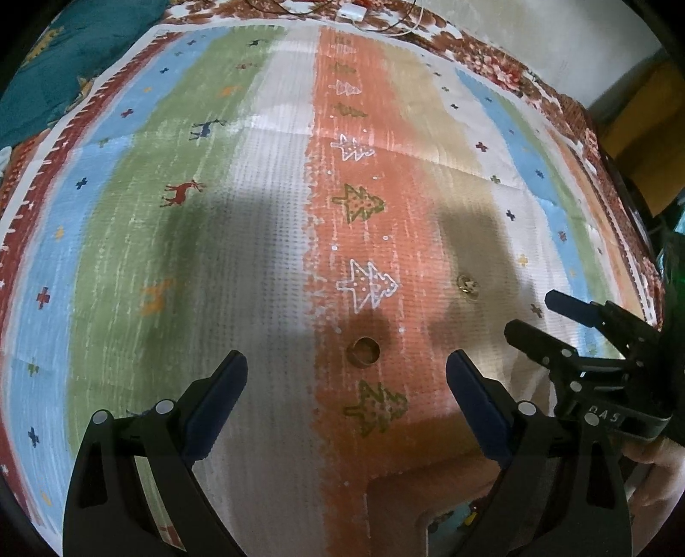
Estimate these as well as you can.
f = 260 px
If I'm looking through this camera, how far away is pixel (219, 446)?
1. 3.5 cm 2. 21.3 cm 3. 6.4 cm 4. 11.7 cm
4
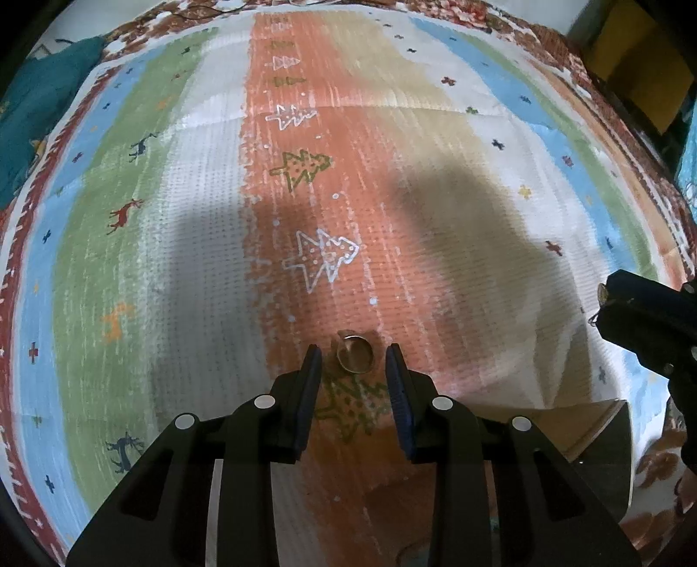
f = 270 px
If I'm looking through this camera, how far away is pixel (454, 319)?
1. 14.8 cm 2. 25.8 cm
1
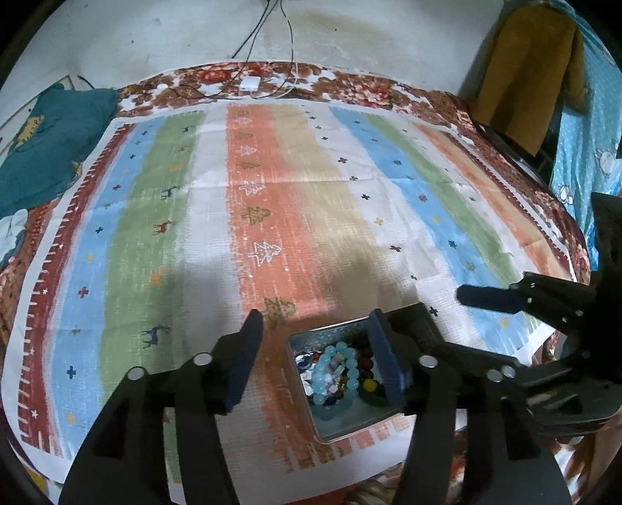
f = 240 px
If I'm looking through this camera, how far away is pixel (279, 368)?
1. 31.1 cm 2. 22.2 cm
2
